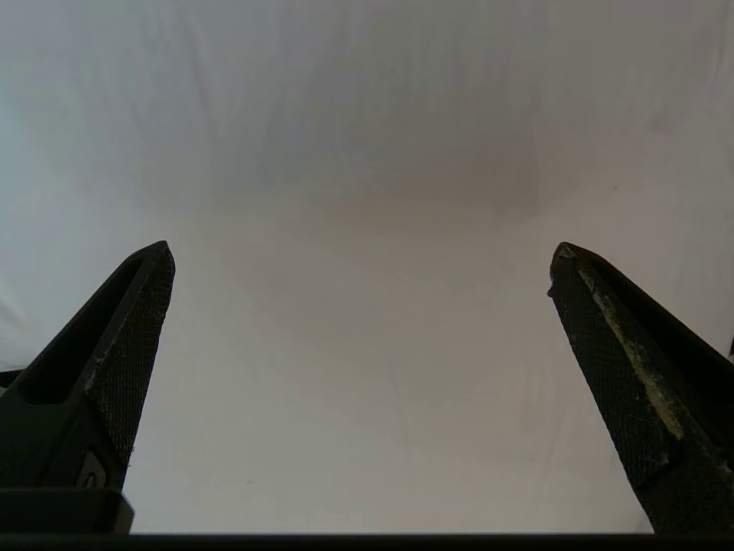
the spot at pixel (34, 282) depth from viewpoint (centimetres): 30.7
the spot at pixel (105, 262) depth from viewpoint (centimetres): 30.8
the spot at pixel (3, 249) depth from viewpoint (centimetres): 29.7
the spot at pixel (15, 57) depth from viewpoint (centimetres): 26.5
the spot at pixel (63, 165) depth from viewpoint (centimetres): 28.7
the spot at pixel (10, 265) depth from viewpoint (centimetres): 30.1
